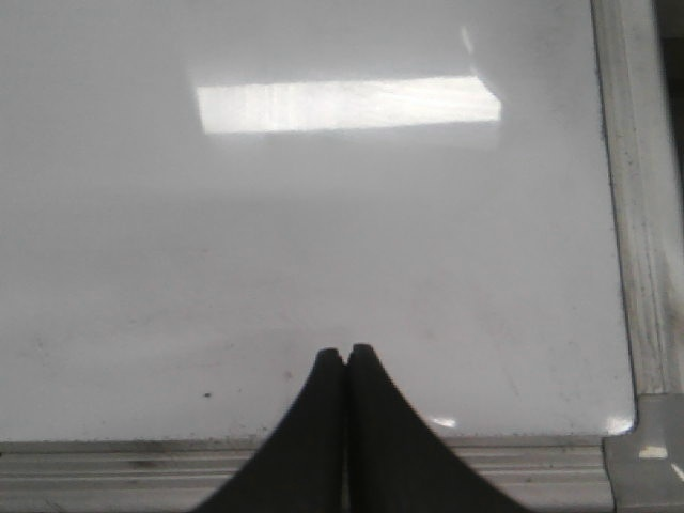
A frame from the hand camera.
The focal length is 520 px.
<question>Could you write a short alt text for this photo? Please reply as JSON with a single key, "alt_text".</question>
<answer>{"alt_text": "A black gripper in front of a glossy, pale panel with a metallic frame and a bright light reflection"}</answer>
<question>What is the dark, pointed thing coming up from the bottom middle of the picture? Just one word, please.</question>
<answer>Gripper</answer>
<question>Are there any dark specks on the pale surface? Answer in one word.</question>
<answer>Yes</answer>
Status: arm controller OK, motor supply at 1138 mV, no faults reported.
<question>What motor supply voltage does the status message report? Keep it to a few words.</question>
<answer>1138 mV</answer>
<question>Along the tool's pointing axis, how far past the tip is the rail near (128, 464) (cm)?</question>
<answer>The rail near (128, 464) lies ahead of the gripper tips, along the gripper axis, by 3.1 cm.</answer>
<question>Move the jaws to point at the rail near (128, 464): how far each way (cm)?</question>
<answer>The sideways and vertical offset from the gripper's axis to the rail near (128, 464) is 6.7 cm to the left and 4.9 cm down.</answer>
